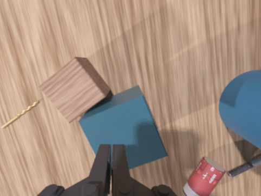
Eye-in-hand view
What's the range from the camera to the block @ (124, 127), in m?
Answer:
The block @ (124, 127) sits about 0.136 m away.
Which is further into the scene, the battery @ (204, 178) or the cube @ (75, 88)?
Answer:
The battery is further.
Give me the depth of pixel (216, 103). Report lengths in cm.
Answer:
Its depth is about 19.4 cm.
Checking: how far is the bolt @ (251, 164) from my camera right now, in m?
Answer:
0.200 m.
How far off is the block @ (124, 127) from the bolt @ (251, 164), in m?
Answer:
I'd say 0.170 m.
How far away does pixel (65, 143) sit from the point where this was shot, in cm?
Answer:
Roughly 20.3 cm from the viewpoint.
